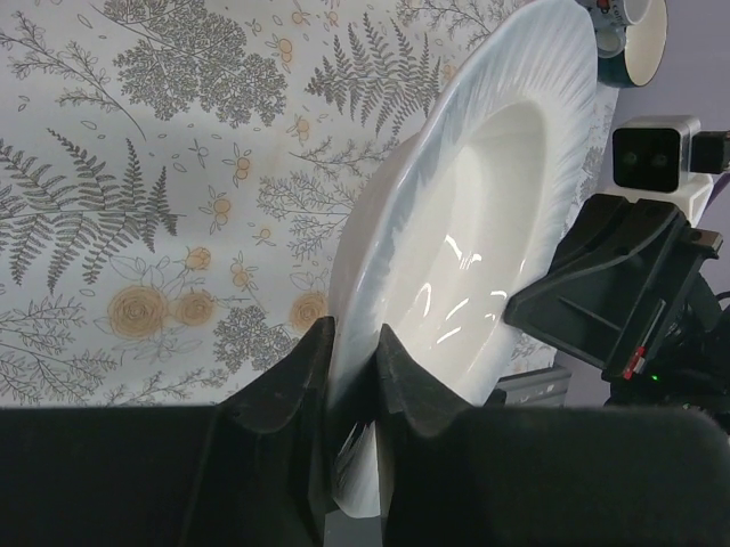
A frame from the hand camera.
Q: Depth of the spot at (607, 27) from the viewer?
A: 19.4in
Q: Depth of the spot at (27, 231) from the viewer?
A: 10.7in
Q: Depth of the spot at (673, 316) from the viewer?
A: 9.8in
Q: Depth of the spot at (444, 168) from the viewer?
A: 4.8in
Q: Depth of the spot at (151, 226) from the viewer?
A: 12.4in
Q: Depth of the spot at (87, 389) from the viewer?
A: 12.3in
